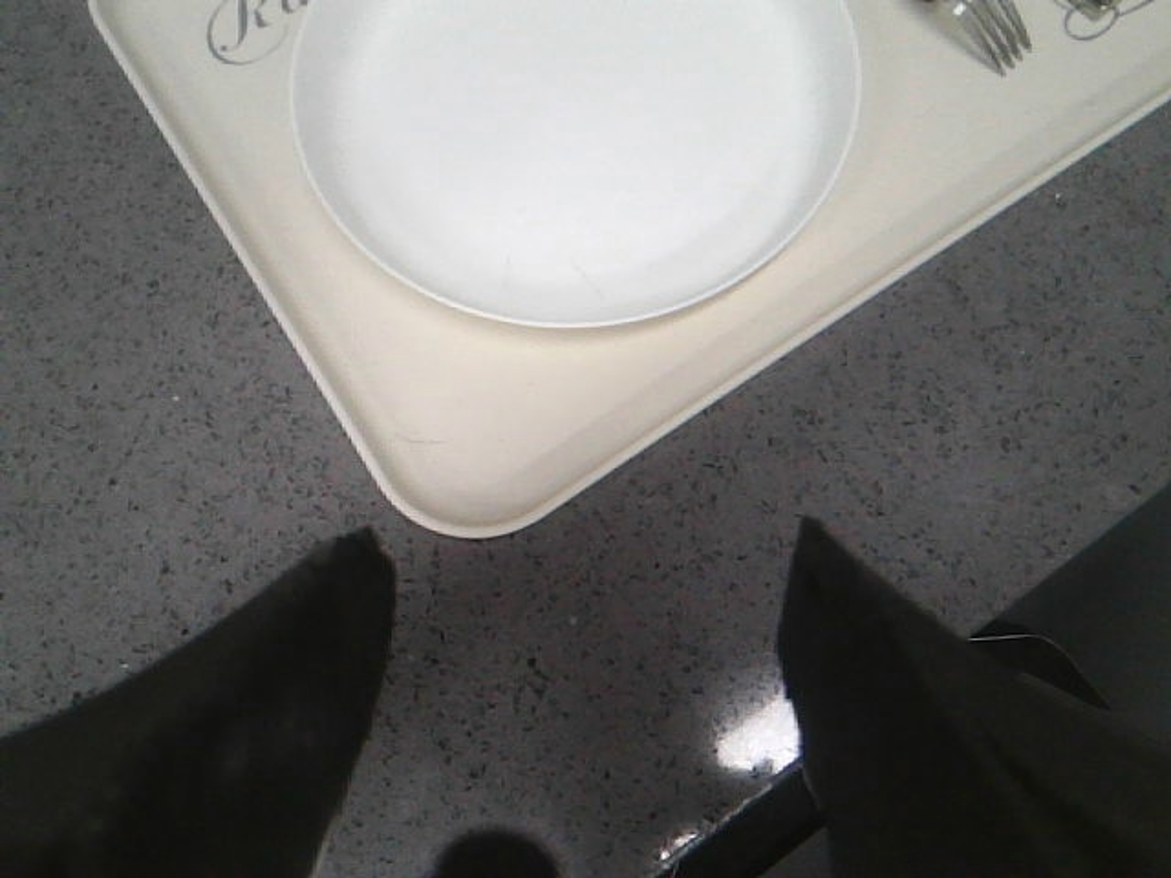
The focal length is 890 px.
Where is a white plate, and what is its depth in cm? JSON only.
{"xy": [551, 163], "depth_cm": 30.7}
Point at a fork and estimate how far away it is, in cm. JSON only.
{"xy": [998, 37], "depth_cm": 31.4}
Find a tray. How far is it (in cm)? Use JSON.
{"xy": [482, 421], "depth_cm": 27.9}
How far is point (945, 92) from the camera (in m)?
0.31
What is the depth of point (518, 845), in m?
0.24
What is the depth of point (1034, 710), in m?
0.08
